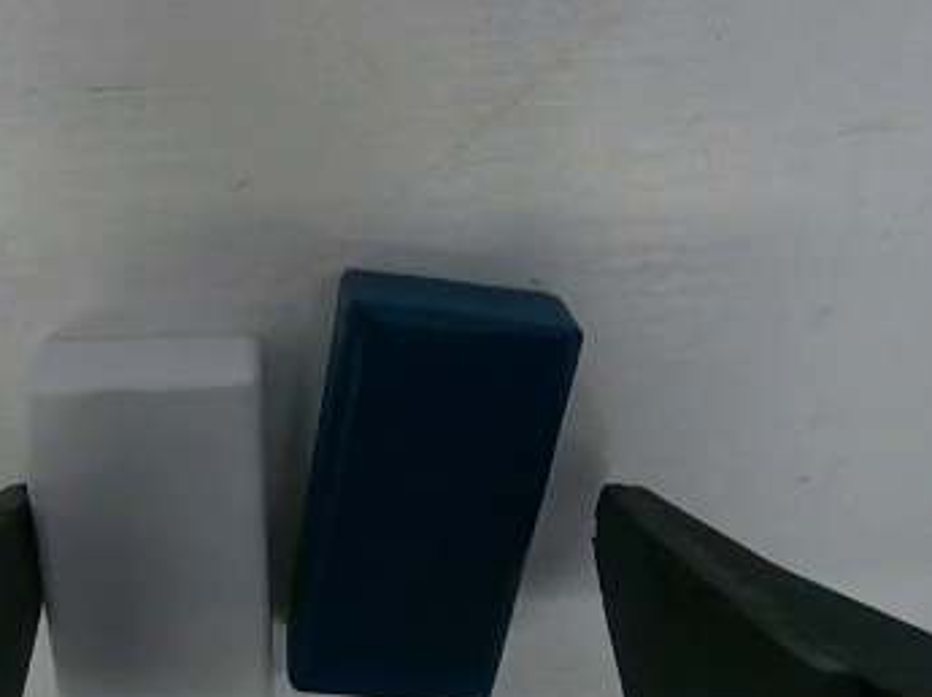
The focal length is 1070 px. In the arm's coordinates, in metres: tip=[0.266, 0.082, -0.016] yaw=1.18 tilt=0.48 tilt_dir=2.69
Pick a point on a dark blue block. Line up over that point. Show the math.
Dark blue block: at (428, 479)
Spot straight below the gripper: (330, 487)
Offset right in the image: about 0.012 m
Offset up in the image: about 0.008 m
Image right, in the arm's axes = (cos(yaw), sin(yaw)) = (cos(1.18), sin(1.18)) = (0.381, 0.925)
Image up, in the arm's axes = (-sin(yaw), cos(yaw)) = (-0.925, 0.381)
Move = offset right * image right + offset up * image up = 0.012 * (0.381, 0.925) + 0.008 * (-0.925, 0.381) = (-0.003, 0.014) m
Goal = tip + move = (0.266, 0.082) + (-0.003, 0.014) = (0.263, 0.096) m
Length of the move = sqrt((-0.003)^2 + 0.014^2) = 0.014 m
Lined up to begin with (within 0.02 m)? 0.014 < 0.02, so yes
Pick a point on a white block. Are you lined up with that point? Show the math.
White block: at (152, 509)
Spot straight below the gripper: (330, 487)
Offset right in the image: about -0.023 m
Offset up in the image: about 0.006 m, after correcting for the viewing angle (in raw pixels, the point is below the landing spot)
Image right, in the arm's axes = (cos(yaw), sin(yaw)) = (cos(1.18), sin(1.18)) = (0.381, 0.925)
Image up, in the arm's axes = (-sin(yaw), cos(yaw)) = (-0.925, 0.381)
Move = offset right * image right + offset up * image up = -0.023 * (0.381, 0.925) + 0.006 * (-0.925, 0.381) = (-0.014, -0.019) m
Goal = tip + move = (0.266, 0.082) + (-0.014, -0.019) = (0.252, 0.063) m
Length of the move = sqrt((-0.014)^2 + (-0.019)^2) = 0.024 m
Lined up (within 0.02 m)? 0.024 >= 0.02, so no
